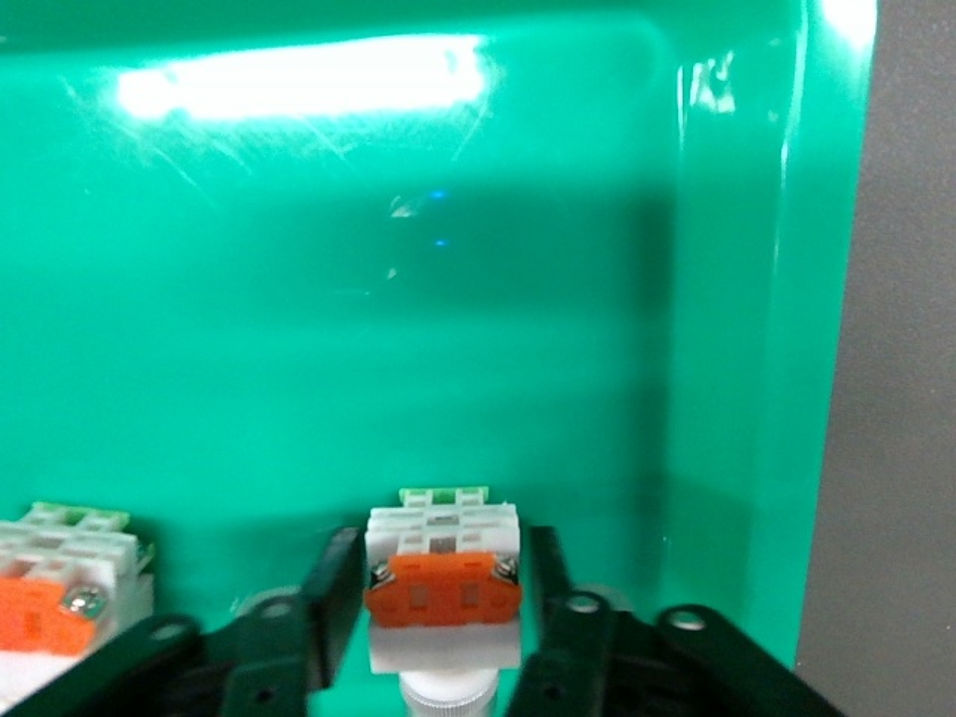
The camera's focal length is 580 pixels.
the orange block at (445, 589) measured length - 3.6 centimeters
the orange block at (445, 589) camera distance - 13.3 centimeters
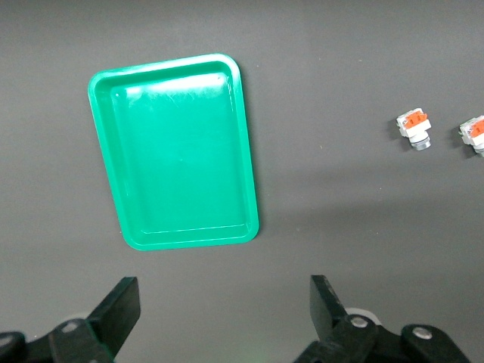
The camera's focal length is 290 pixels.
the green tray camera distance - 52.6 centimeters
